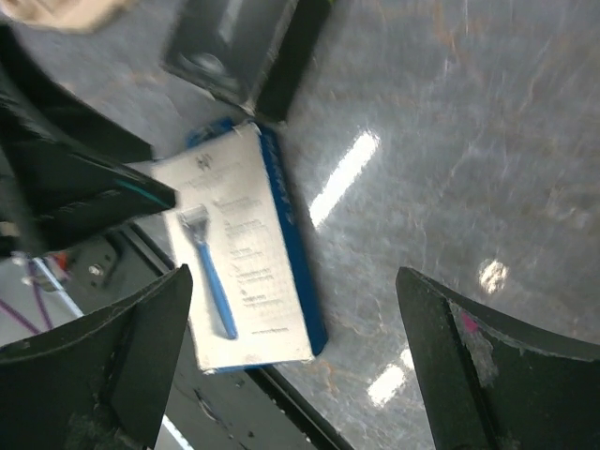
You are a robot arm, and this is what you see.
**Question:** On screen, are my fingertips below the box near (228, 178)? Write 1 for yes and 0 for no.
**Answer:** 1

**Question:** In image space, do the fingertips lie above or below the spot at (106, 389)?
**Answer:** above

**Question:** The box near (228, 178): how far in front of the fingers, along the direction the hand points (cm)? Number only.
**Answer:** 14.4

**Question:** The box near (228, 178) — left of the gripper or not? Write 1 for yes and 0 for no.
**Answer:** 1

